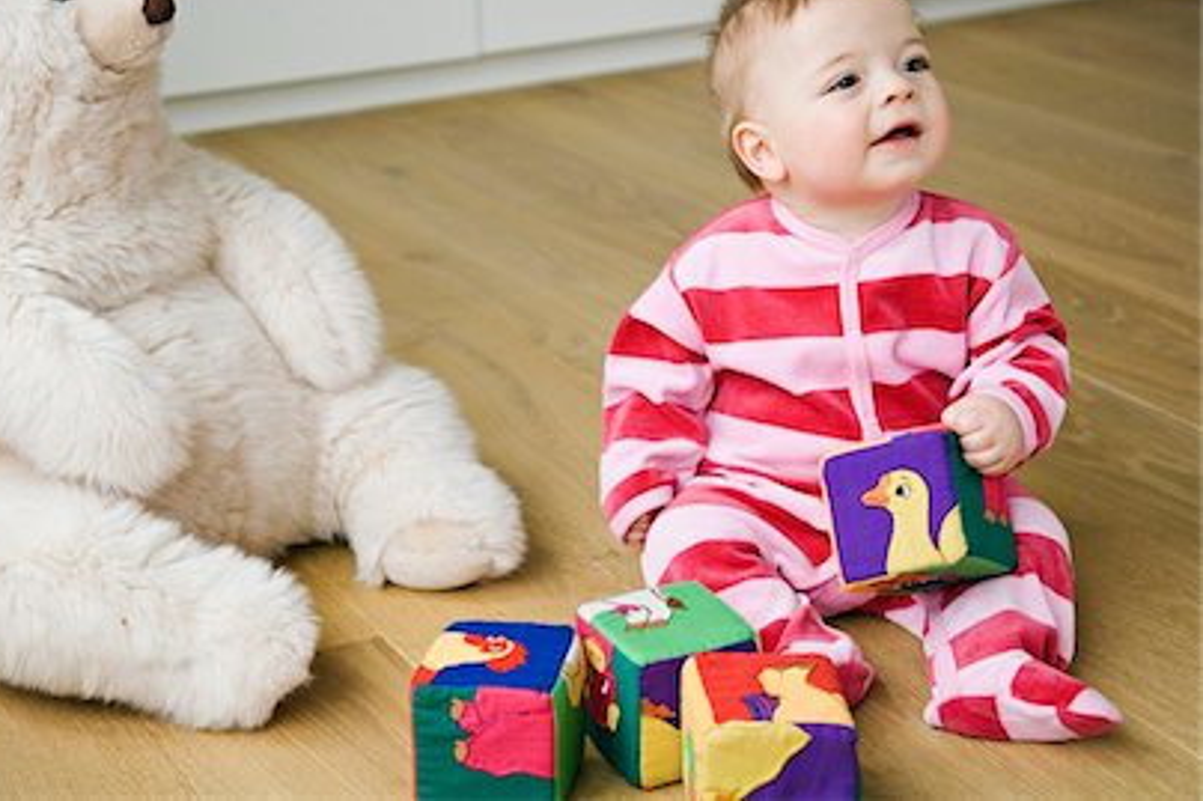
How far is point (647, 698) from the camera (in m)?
1.954
